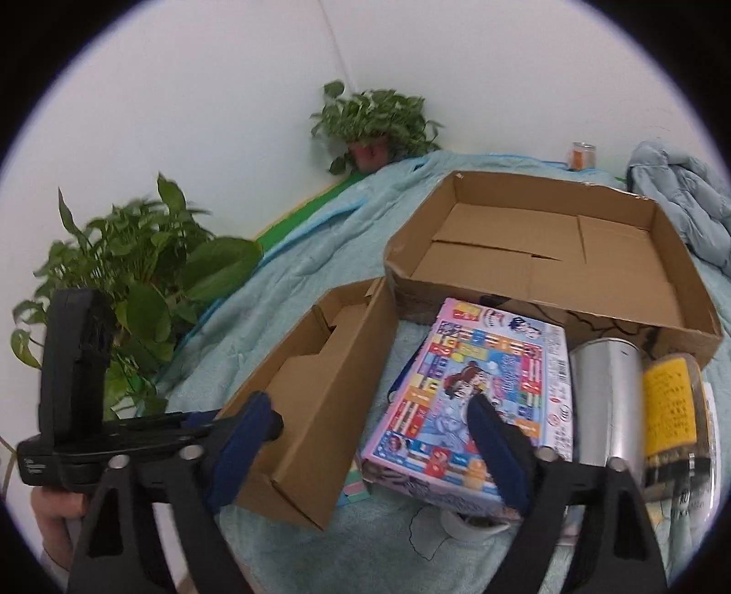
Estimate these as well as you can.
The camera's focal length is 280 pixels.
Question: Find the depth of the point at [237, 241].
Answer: Depth: 34.4 centimeters.

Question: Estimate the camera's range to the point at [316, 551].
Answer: Somewhere near 17.6 centimeters.

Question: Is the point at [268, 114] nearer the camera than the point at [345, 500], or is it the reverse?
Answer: The point at [345, 500], it seems.

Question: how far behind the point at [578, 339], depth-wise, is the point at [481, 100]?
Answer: Just about 49.8 centimeters.

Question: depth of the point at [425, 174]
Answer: Close to 73.2 centimeters.

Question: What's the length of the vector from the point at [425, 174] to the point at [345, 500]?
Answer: It's about 79.9 centimeters.

